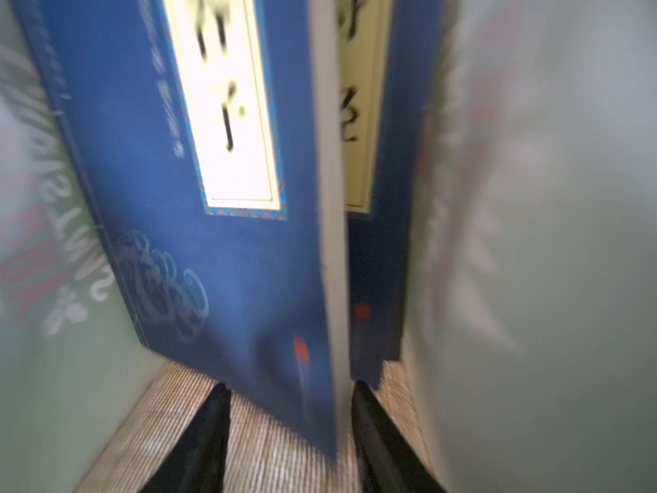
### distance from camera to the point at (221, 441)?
3.2 in

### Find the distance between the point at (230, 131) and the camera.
3.0 in

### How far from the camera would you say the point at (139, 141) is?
3.7 in

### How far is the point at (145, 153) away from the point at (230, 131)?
1.7 in

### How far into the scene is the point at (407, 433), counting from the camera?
10.1 in

